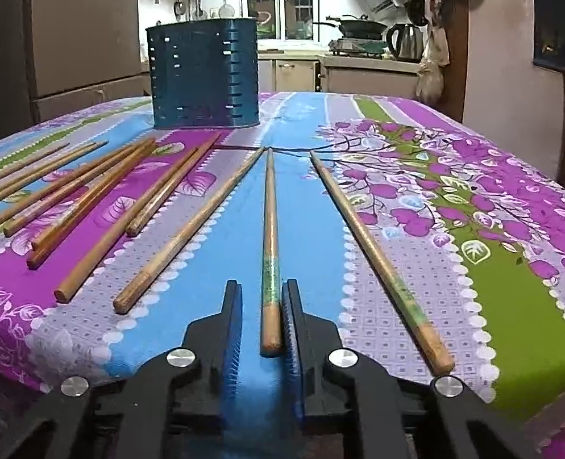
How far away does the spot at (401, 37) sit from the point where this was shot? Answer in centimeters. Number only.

150.4

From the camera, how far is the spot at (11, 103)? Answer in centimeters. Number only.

73.8

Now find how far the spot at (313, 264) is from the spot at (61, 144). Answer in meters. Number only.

0.391

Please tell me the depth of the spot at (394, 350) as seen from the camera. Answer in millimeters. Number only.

113

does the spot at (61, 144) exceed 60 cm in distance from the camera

no

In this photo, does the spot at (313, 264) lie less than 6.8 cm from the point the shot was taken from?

no

